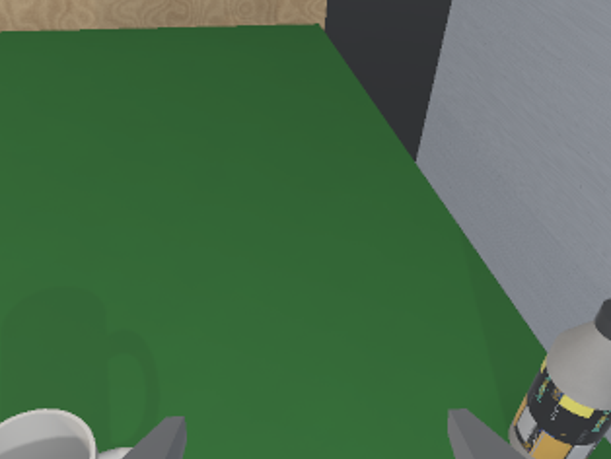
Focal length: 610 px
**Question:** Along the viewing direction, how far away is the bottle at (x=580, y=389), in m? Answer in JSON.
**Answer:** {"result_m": 0.406}

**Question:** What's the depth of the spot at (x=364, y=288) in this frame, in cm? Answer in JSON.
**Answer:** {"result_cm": 61.8}

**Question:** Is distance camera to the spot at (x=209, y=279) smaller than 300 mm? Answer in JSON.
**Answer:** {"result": false}

